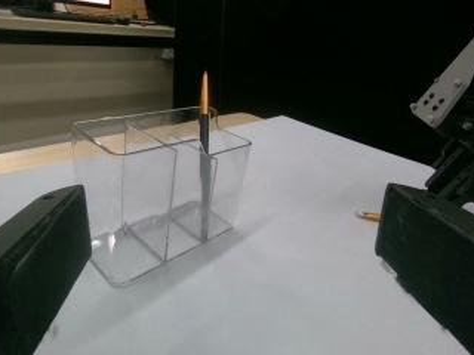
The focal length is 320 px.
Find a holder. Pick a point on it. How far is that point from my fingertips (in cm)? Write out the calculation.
Where the fingertips would meet: pixel (229, 198), depth ≈ 11.4 cm
Holder: pixel (163, 187), depth ≈ 20.6 cm
Forward = object depth − fingertip depth = 20.6 − 11.4 = 9.2 cm
Right of the fingertips ≈ -3.4 cm
Down from the fingertips ≈ -0.1 cm
Straight-line distance = √(forward² + right² + down²) = √(9.2² + (-3.4)² + (-0.1)²) = 9.8 cm
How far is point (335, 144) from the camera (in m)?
0.556
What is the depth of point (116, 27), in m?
1.518
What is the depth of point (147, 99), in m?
1.897
